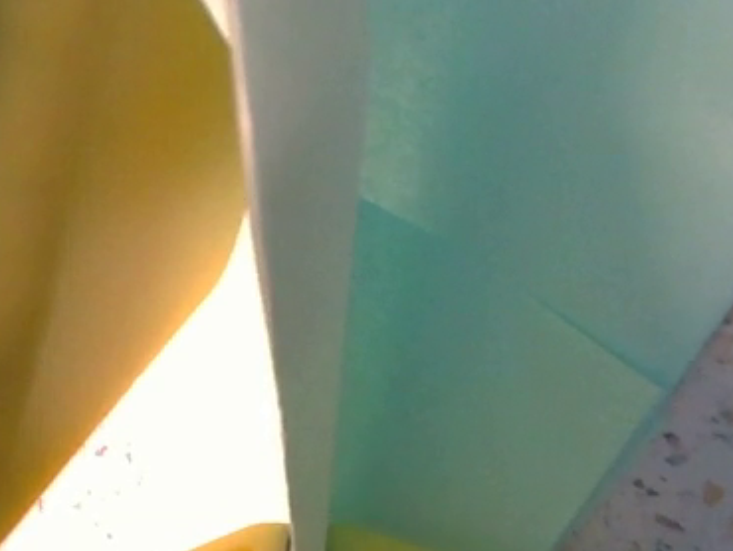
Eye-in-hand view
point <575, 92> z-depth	8.1 centimetres
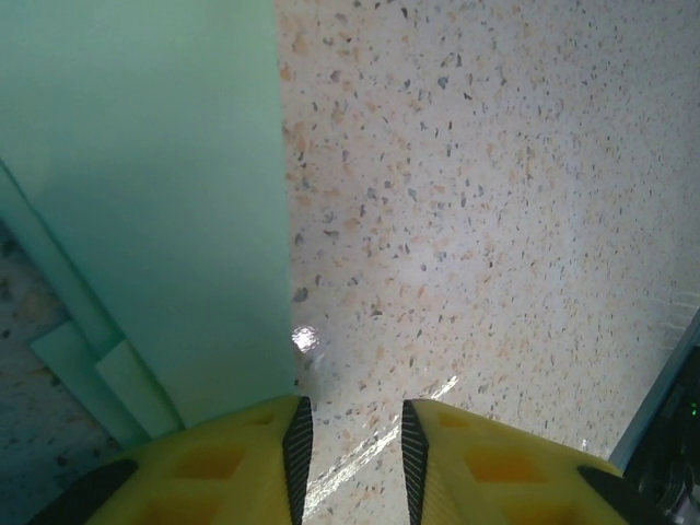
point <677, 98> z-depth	27.0 centimetres
